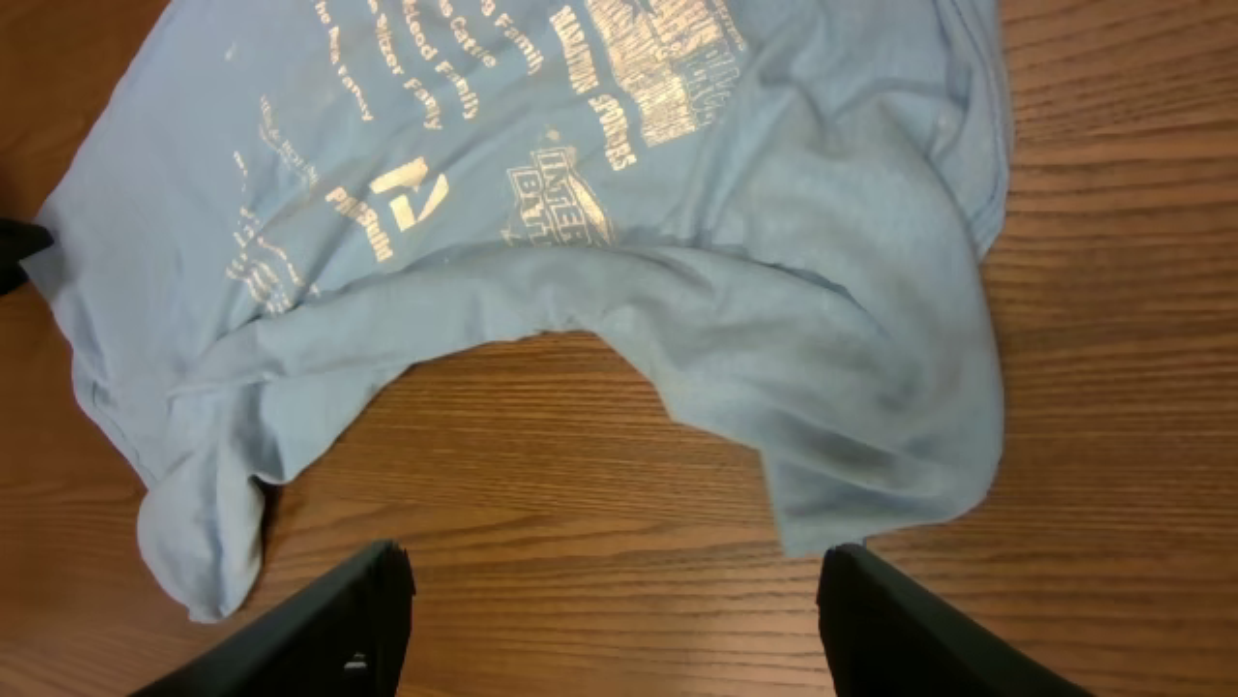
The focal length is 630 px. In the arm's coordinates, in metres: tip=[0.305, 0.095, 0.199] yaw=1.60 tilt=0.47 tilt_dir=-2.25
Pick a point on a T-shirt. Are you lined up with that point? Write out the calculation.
T-shirt: pixel (389, 182)
Spot straight below the gripper: (770, 379)
Gap right in the picture ~ -0.219 m
Gap up in the picture ~ 0.092 m
Picture right, in the arm's axes = (cos(yaw), sin(yaw)) = (cos(1.60), sin(1.60)) = (-0.029, 1.000)
Picture up, in the arm's axes = (-sin(yaw), cos(yaw)) = (-1.000, -0.029)
Move = gap right * picture right + gap up * picture up = -0.219 * (-0.029, 1.000) + 0.092 * (-1.000, -0.029) = (-0.086, -0.222) m
New position = tip + move = (0.305, 0.095) + (-0.086, -0.222) = (0.219, -0.127) m
Length of the move = sqrt((-0.086)**2 + (-0.222)**2) = 0.238 m
Lined up (within 0.02 m)? 0.238 >= 0.02, so no
